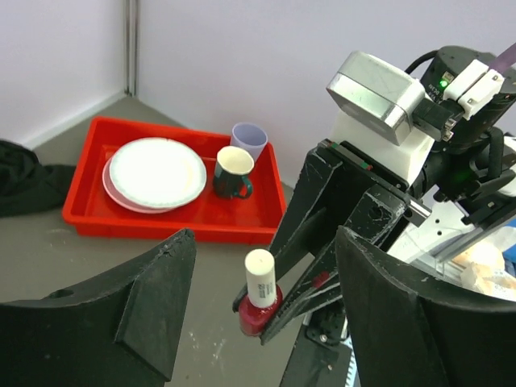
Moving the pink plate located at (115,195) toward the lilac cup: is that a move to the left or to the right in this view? right
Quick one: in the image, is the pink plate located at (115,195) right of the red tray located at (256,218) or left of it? left
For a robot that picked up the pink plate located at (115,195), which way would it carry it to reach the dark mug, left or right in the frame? right
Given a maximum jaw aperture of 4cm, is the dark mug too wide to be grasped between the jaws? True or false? true
